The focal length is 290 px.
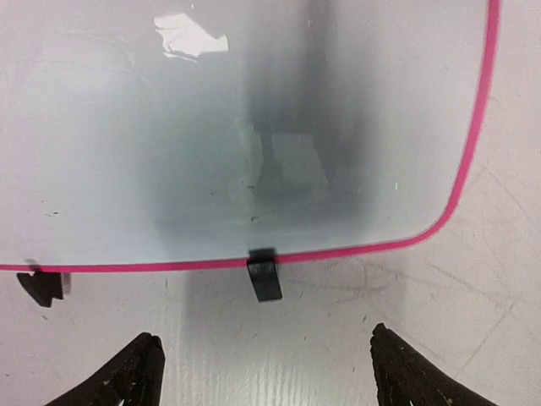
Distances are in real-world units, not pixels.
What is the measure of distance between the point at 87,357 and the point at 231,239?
154 millimetres

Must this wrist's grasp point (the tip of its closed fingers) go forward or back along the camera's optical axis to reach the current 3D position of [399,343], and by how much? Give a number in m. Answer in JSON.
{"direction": "back", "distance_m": 0.018}

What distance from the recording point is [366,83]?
86 mm

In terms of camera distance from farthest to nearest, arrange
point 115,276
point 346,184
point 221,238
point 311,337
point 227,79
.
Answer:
point 115,276, point 311,337, point 221,238, point 346,184, point 227,79

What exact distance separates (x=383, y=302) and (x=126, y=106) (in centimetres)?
16.5

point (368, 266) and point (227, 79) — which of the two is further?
point (368, 266)

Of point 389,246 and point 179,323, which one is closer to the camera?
point 389,246

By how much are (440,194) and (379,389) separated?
0.285 ft

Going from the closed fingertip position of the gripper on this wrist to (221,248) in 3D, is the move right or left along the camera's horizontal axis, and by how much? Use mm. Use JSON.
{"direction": "left", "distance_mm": 23}

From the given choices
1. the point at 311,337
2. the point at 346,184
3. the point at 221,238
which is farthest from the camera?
the point at 311,337

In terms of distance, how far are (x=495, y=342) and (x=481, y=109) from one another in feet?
0.520

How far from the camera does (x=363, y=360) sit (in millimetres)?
150

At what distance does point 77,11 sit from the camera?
6.6 centimetres

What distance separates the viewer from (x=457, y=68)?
0.079 metres

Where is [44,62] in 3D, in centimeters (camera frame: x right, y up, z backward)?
(-7.9, 5.0, -7.5)

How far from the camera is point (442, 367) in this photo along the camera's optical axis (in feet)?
0.464

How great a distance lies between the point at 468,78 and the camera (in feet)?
0.265

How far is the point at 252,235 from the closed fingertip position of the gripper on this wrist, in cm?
5.3

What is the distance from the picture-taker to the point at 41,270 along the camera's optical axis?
155 millimetres

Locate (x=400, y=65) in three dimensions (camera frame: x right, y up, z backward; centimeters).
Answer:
(4.4, 4.5, -8.1)

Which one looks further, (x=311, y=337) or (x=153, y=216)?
(x=311, y=337)

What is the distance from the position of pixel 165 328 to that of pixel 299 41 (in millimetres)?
173

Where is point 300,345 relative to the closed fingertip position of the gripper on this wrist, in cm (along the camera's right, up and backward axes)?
(1.9, -3.2, -6.3)

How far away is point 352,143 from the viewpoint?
0.330 feet

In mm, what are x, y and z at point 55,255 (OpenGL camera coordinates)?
(-129, -32, -146)

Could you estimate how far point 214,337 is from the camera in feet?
0.536

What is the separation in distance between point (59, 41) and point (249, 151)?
3.17 inches
